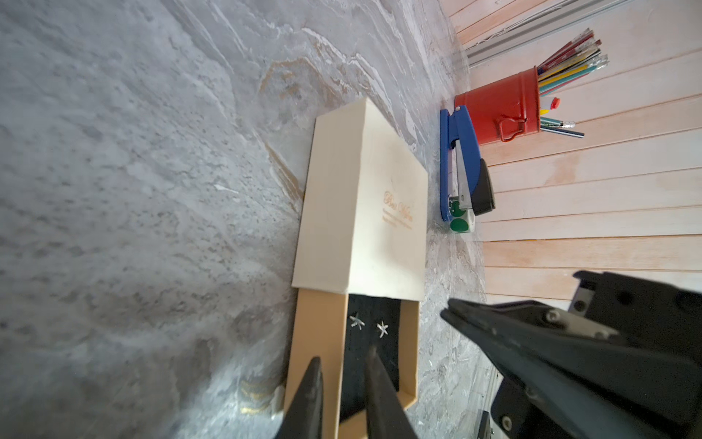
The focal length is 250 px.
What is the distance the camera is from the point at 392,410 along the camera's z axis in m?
0.066

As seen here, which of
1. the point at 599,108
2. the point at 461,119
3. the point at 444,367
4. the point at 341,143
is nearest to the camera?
the point at 341,143

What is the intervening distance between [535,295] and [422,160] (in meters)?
0.565

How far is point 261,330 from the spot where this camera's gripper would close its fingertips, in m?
0.040

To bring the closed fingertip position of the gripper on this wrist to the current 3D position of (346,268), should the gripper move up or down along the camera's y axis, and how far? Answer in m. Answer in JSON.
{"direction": "up", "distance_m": 0.033}

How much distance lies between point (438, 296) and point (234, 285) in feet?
0.881

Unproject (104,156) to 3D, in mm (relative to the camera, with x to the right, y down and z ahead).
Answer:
(-70, -19, 72)

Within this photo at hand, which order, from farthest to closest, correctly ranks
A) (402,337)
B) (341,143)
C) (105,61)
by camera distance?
(402,337) → (341,143) → (105,61)

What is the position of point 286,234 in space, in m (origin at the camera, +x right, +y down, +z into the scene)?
(-0.029, 0.005, 0.123)

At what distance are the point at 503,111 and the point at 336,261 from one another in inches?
16.41

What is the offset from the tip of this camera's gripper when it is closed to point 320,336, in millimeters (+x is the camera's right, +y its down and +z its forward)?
(-11, -5, 11)

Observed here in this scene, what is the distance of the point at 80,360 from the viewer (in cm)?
6.6

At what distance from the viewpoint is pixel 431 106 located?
12.90 inches

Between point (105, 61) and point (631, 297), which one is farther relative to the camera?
point (631, 297)

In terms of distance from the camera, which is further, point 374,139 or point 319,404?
point 374,139

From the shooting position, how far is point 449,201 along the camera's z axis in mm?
342

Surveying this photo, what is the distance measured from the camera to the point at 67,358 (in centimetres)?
6.4

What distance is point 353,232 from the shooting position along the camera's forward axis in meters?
0.108

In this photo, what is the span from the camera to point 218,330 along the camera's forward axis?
9.5cm

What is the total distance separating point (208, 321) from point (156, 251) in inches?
1.18

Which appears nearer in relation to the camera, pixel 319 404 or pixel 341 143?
pixel 319 404

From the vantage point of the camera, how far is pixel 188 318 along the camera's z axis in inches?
3.43

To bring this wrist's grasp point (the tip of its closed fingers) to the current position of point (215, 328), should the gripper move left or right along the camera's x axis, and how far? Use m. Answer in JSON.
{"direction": "left", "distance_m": 0.049}

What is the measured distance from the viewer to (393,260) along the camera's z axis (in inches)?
5.27

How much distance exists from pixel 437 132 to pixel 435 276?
7.19 inches

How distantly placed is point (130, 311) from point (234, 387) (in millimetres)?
48

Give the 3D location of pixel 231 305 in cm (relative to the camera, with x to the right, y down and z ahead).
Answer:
(-4.5, 3.1, 9.9)
